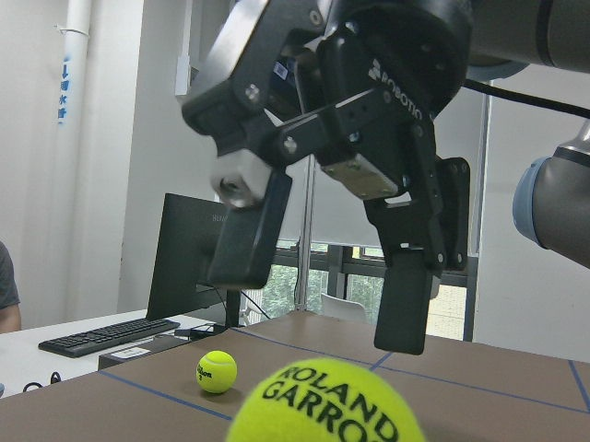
| true width of the ball near x=216, y=368 | 6.5 cm |
